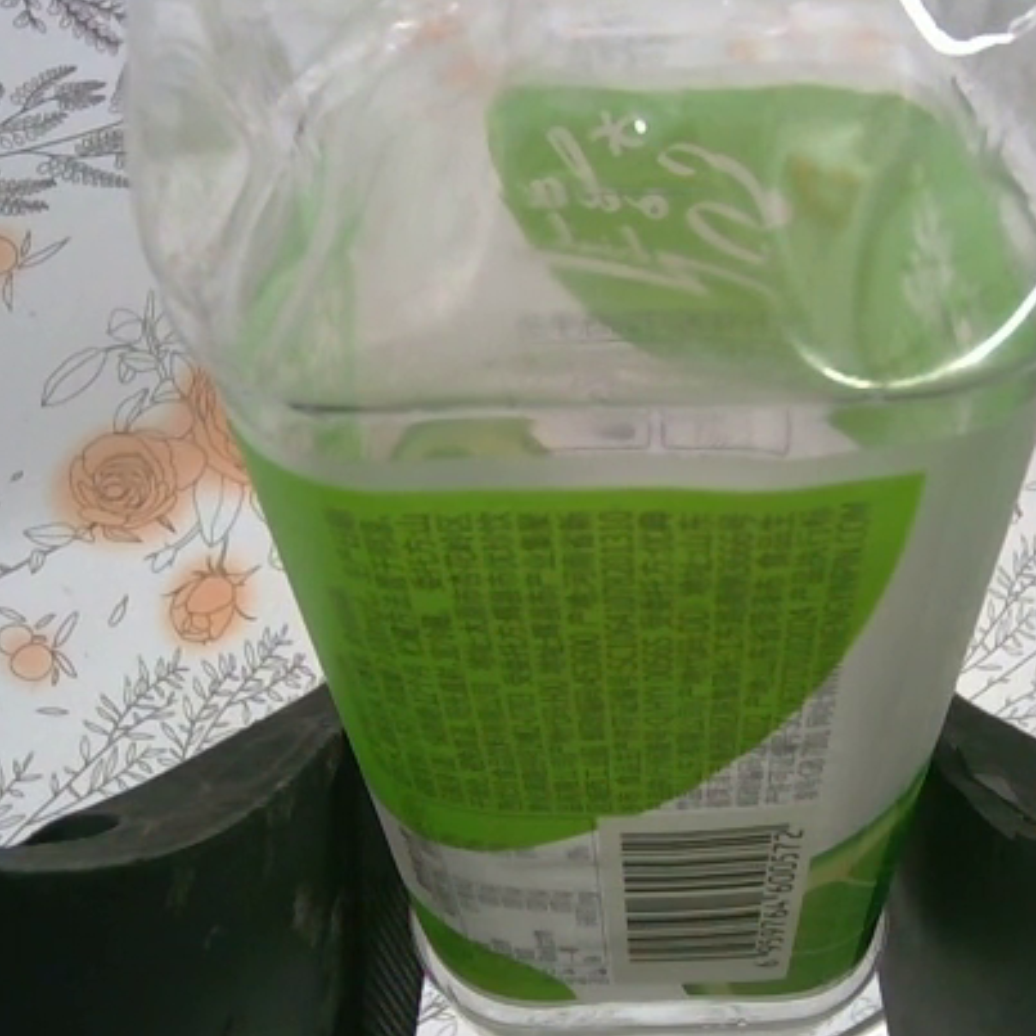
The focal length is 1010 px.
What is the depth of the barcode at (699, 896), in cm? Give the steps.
True span ≈ 1.7 cm
Endpoints: (612, 899), (800, 893)
Span in pixels = √((800 - 612)² + (899 - 893)²) = 188 px
Depth = focal length × true span / span in pixels = 1010 × 1.7 / 188 = 9.1 cm
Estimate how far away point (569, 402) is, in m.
0.06
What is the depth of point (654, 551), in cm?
6.4
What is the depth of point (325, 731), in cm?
9.7
